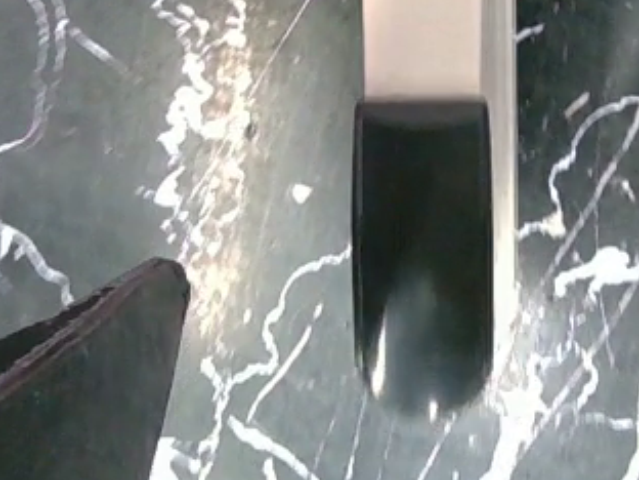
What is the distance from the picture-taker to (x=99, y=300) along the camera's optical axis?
0.420 feet

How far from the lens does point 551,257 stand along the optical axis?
20.4 centimetres

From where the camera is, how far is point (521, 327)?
0.697ft

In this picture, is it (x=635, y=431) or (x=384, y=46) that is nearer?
(x=384, y=46)

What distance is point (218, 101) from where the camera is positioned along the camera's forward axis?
0.693 ft

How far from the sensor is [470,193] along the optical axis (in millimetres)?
147

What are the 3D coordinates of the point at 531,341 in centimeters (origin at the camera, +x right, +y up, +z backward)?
(5.7, -2.7, -21.3)

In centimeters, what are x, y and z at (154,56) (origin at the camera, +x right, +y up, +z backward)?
(-4.2, 4.8, -21.1)

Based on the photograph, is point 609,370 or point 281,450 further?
point 281,450

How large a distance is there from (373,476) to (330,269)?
0.214 feet

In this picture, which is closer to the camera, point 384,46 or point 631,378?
point 384,46

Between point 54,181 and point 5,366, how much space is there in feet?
0.450

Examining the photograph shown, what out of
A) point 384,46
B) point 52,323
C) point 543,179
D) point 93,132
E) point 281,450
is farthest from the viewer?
point 281,450

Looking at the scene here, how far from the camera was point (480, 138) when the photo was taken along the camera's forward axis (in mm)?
145

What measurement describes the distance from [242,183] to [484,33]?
0.295ft

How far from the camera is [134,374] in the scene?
0.129 m

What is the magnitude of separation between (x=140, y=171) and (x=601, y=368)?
0.443 feet

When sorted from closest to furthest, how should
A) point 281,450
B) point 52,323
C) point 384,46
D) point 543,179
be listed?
point 52,323
point 384,46
point 543,179
point 281,450

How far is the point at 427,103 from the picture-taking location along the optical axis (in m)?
0.148

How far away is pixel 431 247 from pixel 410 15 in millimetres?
43

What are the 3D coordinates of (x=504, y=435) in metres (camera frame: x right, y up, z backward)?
(0.052, -0.055, -0.225)

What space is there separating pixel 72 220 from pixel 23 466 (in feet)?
0.478

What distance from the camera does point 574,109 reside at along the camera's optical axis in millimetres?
190
